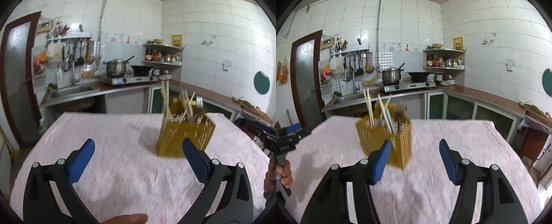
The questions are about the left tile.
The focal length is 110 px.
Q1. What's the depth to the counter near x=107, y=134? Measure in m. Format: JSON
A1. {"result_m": 0.378}

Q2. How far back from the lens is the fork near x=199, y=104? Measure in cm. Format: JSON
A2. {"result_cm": 29.7}

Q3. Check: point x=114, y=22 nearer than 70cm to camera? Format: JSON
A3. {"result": false}

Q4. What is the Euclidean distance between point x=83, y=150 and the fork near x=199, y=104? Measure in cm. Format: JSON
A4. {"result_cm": 33.0}

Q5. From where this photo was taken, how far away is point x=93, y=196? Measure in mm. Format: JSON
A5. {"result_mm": 165}

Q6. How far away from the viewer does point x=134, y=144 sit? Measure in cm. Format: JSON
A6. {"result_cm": 34.4}

